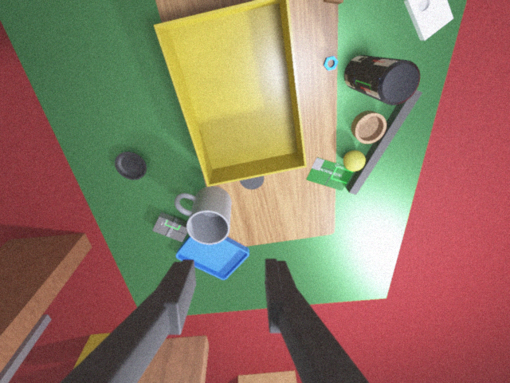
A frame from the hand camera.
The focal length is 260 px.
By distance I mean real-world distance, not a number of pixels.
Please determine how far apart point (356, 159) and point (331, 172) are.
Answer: 64 millimetres
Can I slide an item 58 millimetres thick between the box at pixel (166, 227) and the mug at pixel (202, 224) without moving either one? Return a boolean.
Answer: false
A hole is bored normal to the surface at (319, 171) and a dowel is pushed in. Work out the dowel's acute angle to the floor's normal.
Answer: 0°
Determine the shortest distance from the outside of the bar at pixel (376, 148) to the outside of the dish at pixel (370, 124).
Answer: 5 millimetres
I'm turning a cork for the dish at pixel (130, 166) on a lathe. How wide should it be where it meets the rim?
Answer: 52 millimetres
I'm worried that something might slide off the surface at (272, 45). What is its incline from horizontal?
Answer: 0°
